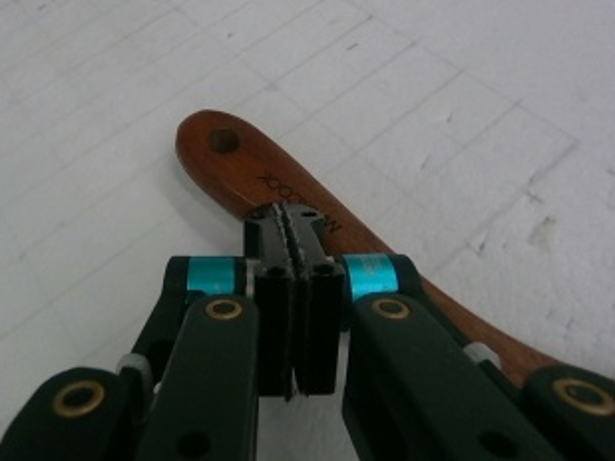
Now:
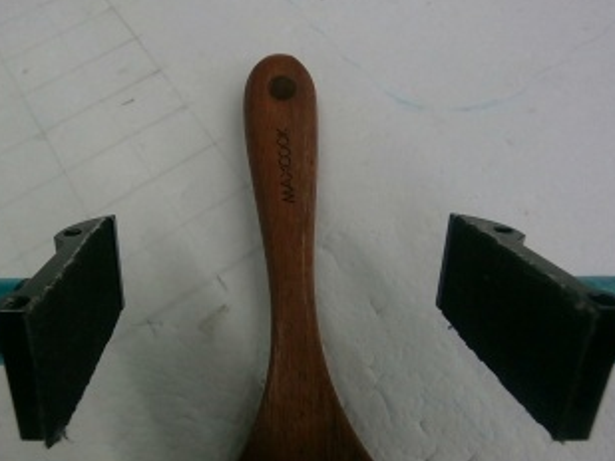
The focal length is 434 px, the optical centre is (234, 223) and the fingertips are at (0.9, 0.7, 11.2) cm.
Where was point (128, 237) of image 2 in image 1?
[408, 166]
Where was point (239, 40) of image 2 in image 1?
out of view
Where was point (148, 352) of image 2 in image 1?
[480, 274]
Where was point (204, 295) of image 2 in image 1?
[518, 210]
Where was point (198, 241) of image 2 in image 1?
[486, 160]
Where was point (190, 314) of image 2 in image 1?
[511, 231]
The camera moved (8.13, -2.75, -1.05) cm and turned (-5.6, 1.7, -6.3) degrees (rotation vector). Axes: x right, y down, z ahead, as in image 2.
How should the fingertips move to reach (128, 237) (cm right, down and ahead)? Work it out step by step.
Same point in image 1: (408, 166)
Lens distortion: small
With the camera's turn undone = (408, 166) rotated by (5.6, -1.7, 6.3) degrees = (403, 142)
Shift in x = 403 - 128 = 275 px
Pixels from centre = 403 - 234 = 169 px
Depth = (focal length · move right - pixels from centre · move ahead) / shift = (434 · 8.13 - 169 · (-1.05)) / 275 = (3528.42 - (-177.45)) / 275 = 3705.87 / 275 = 13.5 cm
Right of the camera = (x - centre x) · depth / focal length = (128 - 234) · 13.5 / 434 = -3.3 cm
Down from the camera = (y - centre y) · depth / focal length = (237 - 223) · 13.5 / 434 = 0.4 cm
From the fingertips = (right, down, depth) - fingertips = (-3.3, 0.4, 13.5) - (0.9, 0.7, 11.2) = (-4.2, -0.3, 2.3) cm
Is that point where the fingertips would close? no
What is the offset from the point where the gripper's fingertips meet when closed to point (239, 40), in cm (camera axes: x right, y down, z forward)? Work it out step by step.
Same point in image 1: out of view, so can't triangulate
Depth ≈ 16.3 cm
Right of the camera = (x - centre x) · depth / focal length = (239 - 234) · 16.3 / 434 = 0.2 cm
Down from the camera = (y - centre y) · depth / focal length = (40 - 223) · 16.3 / 434 = -6.9 cm
From the fingertips = (right, down, depth) - fingertips = (0.2, -6.9, 16.3) - (0.9, 0.7, 11.2) = (-0.7, -7.6, 5.1) cm
Is that point where the fingertips would close? no
